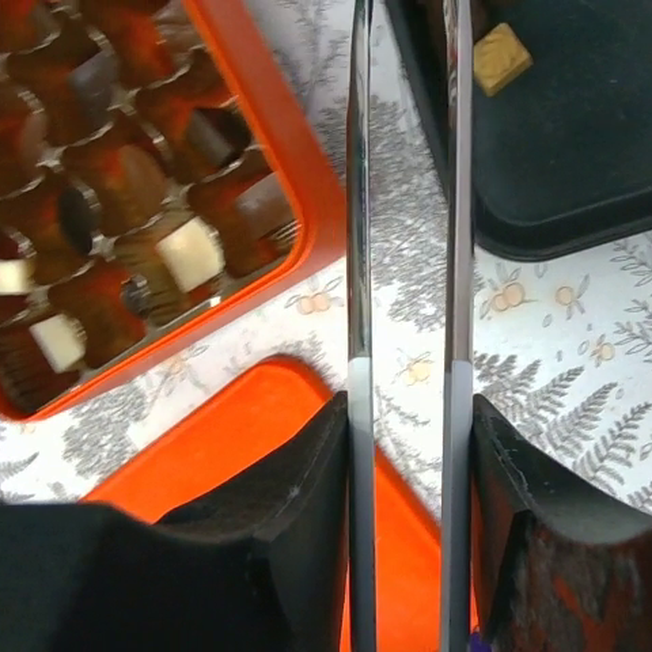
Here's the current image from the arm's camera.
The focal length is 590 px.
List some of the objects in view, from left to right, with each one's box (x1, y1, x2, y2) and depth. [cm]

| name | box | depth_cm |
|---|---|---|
| white chocolate piece | [29, 314, 86, 374] | 27.1 |
| orange compartment box | [83, 357, 440, 652] | 30.3 |
| white chocolate piece | [156, 217, 224, 292] | 27.4 |
| yellow biscuit | [473, 23, 532, 96] | 24.6 |

